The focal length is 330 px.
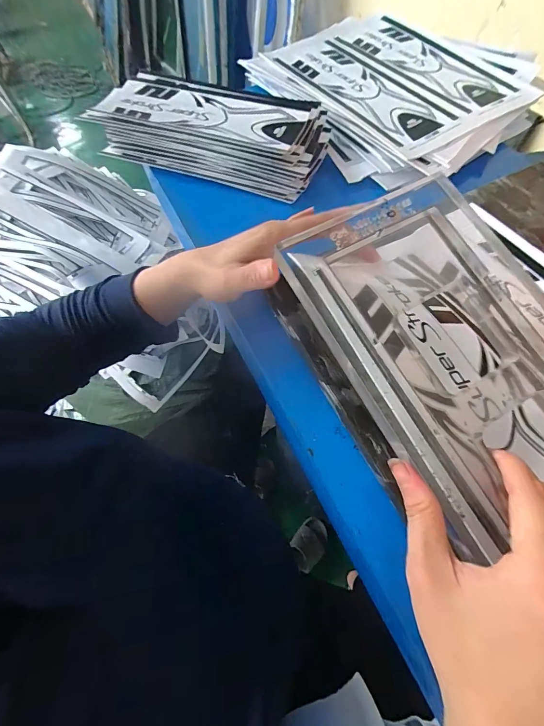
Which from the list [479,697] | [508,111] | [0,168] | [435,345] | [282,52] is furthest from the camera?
[0,168]

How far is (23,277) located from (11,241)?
0.08m

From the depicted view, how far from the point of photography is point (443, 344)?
0.816 feet

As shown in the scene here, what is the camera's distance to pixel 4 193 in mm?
641

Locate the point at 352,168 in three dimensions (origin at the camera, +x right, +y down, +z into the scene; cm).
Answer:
(10.0, -24.0, 40.6)

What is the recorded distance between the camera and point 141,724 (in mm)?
271

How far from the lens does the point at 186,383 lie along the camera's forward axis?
86.8 centimetres

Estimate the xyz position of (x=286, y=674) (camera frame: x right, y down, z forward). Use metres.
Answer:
(0.019, 0.377, 0.418)

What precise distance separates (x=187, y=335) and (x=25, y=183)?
17.00 inches

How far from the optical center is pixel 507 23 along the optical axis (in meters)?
0.81

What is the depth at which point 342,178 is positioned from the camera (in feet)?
1.35

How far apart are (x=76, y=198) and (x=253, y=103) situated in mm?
462

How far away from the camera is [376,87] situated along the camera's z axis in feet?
1.46

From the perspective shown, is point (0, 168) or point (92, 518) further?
point (0, 168)

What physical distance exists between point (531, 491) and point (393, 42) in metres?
0.66

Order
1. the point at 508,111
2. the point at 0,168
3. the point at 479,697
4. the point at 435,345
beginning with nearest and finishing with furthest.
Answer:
1. the point at 479,697
2. the point at 435,345
3. the point at 508,111
4. the point at 0,168

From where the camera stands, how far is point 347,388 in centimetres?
26.9

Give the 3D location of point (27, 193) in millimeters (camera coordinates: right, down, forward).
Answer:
(-473, -331, 650)

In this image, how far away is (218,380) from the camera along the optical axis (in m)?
0.89

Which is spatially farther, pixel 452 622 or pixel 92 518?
pixel 92 518

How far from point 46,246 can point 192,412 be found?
482 mm

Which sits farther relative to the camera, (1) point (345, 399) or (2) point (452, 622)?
(1) point (345, 399)

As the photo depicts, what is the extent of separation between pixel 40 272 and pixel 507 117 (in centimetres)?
76.3
